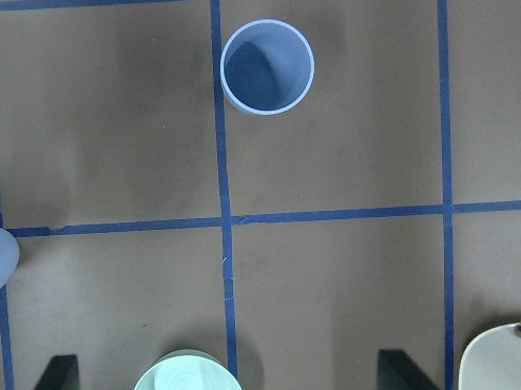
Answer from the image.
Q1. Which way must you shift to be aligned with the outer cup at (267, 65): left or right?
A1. right

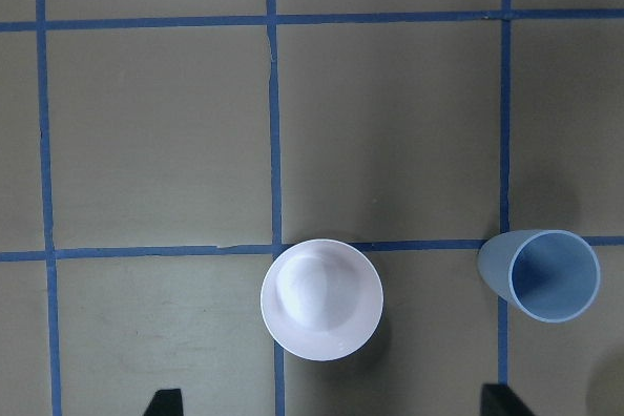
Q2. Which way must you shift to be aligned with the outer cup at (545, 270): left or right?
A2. right

